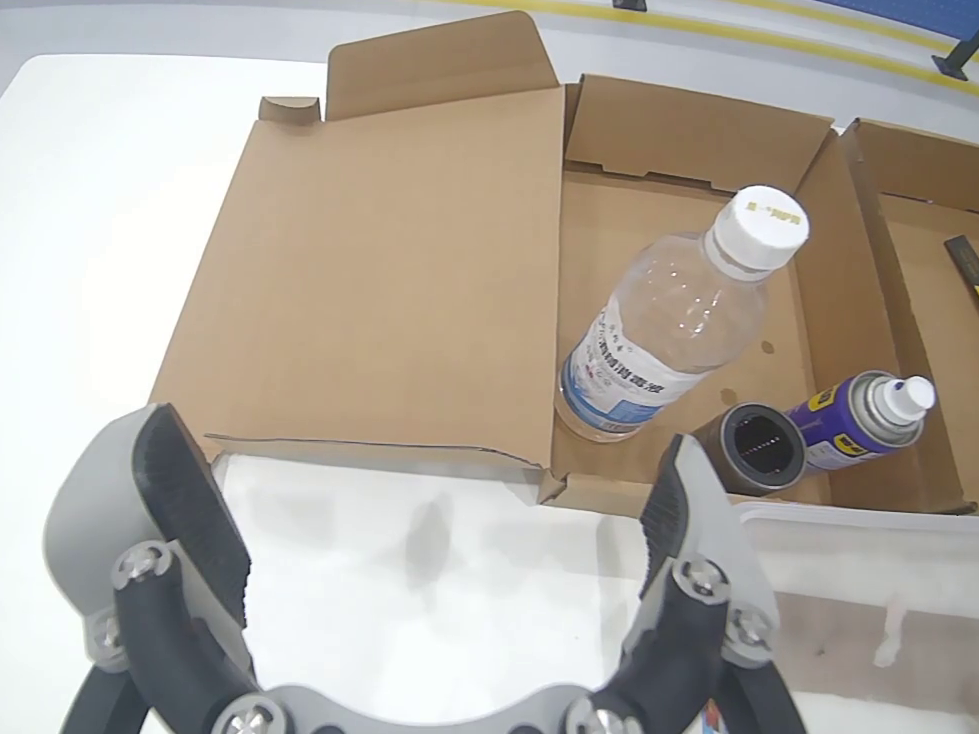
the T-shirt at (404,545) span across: Can't see any T-shirt.
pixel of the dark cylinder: (757,451)
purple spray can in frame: Y.
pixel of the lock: Not in the image.
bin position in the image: (895,561)
